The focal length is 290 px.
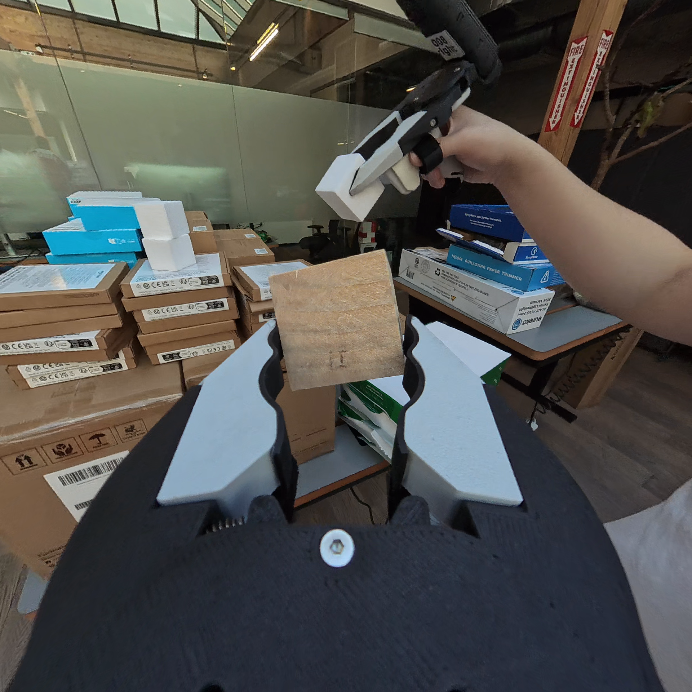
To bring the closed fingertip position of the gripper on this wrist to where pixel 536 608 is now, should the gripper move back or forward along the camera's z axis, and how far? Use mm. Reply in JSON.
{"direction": "back", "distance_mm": 109}

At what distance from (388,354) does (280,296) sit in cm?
5.1

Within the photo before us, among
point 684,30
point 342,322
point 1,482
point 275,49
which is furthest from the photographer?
point 684,30

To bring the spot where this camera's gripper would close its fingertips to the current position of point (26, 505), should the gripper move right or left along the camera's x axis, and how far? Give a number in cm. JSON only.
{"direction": "left", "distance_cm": 46.7}

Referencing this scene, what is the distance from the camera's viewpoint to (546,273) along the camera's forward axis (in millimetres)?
953

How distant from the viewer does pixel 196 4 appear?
5.974 ft

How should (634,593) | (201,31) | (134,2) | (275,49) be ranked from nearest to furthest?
(634,593), (134,2), (201,31), (275,49)

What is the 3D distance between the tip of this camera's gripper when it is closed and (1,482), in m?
0.566

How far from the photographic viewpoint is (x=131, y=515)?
59 mm

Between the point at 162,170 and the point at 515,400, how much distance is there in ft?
10.013

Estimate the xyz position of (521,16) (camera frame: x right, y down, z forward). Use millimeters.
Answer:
(1505, -2826, 2486)

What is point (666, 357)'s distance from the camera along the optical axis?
2651 mm

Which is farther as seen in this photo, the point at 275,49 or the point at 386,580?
the point at 275,49

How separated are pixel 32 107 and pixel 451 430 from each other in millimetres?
2881

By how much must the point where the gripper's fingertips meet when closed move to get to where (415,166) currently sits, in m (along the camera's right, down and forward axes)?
(0.076, -0.180, 0.161)

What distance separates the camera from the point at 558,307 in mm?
1176

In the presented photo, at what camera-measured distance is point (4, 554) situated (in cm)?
115.9

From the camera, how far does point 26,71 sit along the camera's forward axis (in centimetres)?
164.7

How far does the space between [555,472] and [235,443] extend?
76mm

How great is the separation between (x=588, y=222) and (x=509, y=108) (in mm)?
4878

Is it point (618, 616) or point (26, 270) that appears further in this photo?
point (26, 270)

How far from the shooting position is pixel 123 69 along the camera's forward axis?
1801 mm

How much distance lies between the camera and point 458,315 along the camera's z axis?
1.117 meters

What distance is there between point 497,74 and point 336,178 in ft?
0.632

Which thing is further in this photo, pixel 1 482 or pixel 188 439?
pixel 1 482

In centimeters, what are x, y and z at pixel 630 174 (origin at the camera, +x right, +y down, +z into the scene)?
(254.0, -152.8, 258.9)

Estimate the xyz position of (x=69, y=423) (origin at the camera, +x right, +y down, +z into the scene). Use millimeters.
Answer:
(-387, 108, 406)
